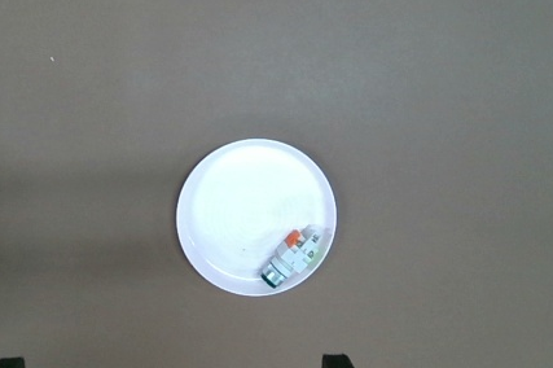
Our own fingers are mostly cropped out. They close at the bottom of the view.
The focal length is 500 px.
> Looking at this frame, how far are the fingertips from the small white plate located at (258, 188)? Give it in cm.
Around 43.3 cm.
